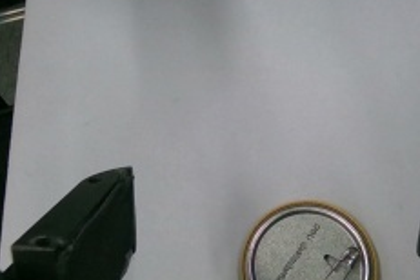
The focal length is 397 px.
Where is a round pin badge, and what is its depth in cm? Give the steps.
Location: (310, 268)
Edge pixels: (242, 270), (377, 270)
Size in the image = 377 - 242 = 135 px
Real size ~ 4.4 cm
Depth = focal length * real size / size in the image = 397 * 4.4 / 135 = 12.9 cm
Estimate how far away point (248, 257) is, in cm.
13.6
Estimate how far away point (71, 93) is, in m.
0.18
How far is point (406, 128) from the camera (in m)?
0.15
